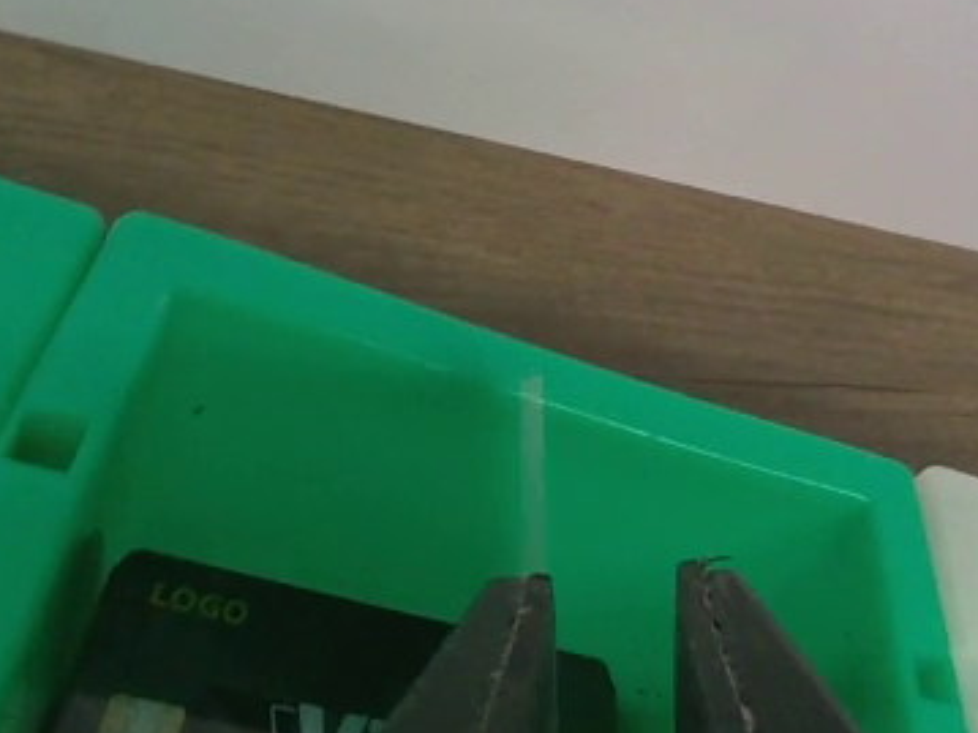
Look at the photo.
Approach-axis distance from fingertips to the credit card @ (227, 690), please. [mm]
47
Vertically, in the gripper's view, how far is the credit card @ (227, 690) from the jaws' center line (mm)? Positive means up.
-58
Relative to the TCP, is the credit card @ (227, 690) off to the right?
no
